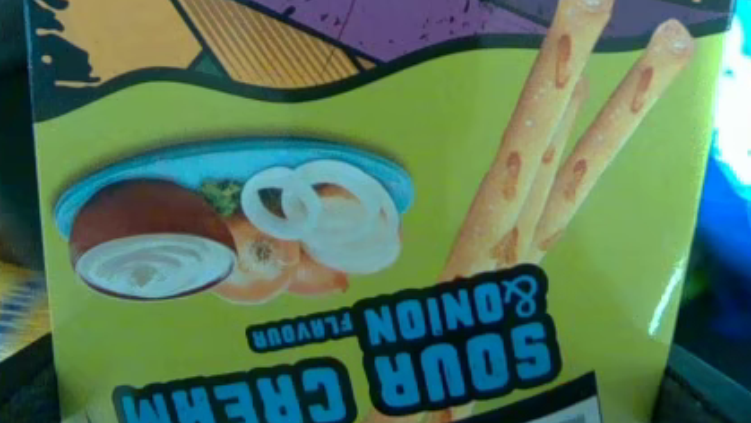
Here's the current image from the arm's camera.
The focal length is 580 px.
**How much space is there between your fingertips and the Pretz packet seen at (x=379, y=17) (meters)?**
About 0.057 meters

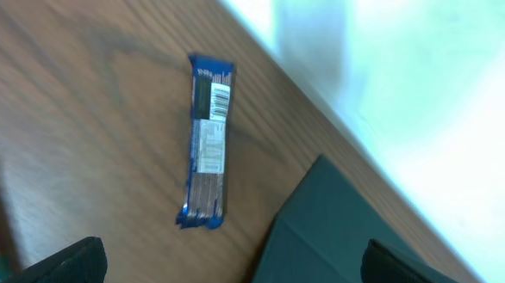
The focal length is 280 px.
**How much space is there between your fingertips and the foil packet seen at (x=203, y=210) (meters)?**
About 0.126 meters

